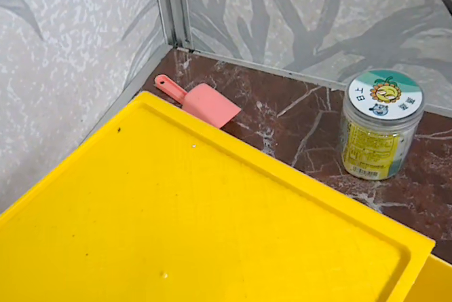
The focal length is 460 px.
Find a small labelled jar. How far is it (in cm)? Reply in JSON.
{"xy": [385, 98], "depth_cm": 48.7}
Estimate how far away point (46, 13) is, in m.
0.533
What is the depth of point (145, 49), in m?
0.726
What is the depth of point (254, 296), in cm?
22.3
